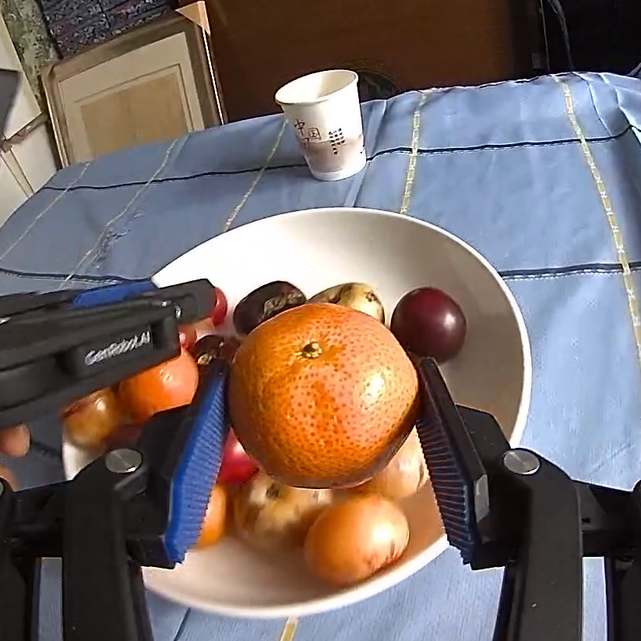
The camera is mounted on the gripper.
camera-relative depth of the tangerine at (x=322, y=394) versus the paper cup at (x=326, y=124): closer or farther?
a) farther
b) closer
Answer:
b
Which way in the image, up or down, should the robot move the white bowl at (x=486, y=295) to put it at the paper cup at (x=326, y=124)?
a) down
b) up
Answer:
b
Is the white bowl at (x=486, y=295) found to the left or right of the tangerine at (x=322, y=394) in this wrist-cam image?
a) left
b) right
Answer:
b
Going by the photo, to move the paper cup at (x=326, y=124) to where the white bowl at (x=486, y=295) is, would you go right or left?
a) right
b) left
Answer:
a
With an aperture of 9.4 cm, is the gripper too narrow for the paper cup at (x=326, y=124)?
a) No
b) Yes
Answer:
a
Quick one: in the image, is the tangerine at (x=322, y=394) down or up from the paper cup at (x=326, y=124)?
a) down
b) up
Answer:
a
Against the white bowl at (x=486, y=295), is the paper cup at (x=326, y=124) farther from or nearer to the camera? Select farther or closer.
a) farther
b) closer
Answer:
a
